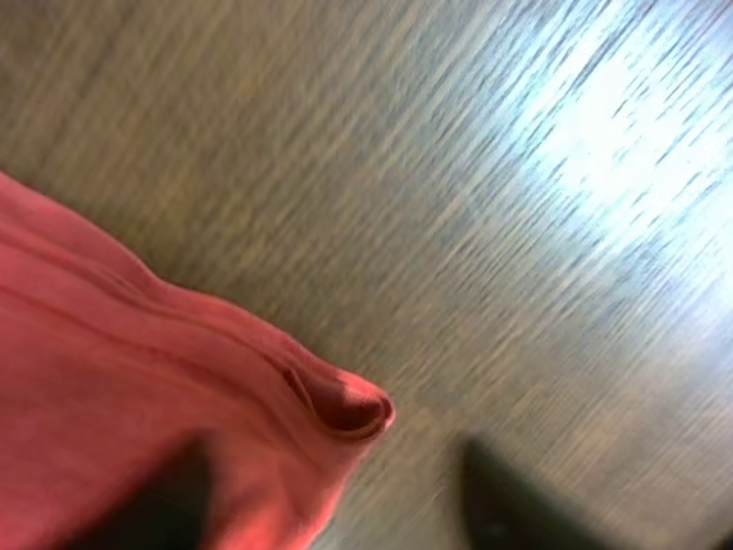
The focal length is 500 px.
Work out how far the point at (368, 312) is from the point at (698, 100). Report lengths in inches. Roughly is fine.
Approximately 3 in.
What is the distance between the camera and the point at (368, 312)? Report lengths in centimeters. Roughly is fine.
Approximately 11 cm.
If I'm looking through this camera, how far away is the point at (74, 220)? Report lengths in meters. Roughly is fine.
Approximately 0.09 m.
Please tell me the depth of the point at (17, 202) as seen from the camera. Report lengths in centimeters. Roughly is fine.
Approximately 9 cm.
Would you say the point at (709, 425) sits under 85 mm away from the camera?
No.
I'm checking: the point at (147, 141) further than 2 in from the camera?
Yes.
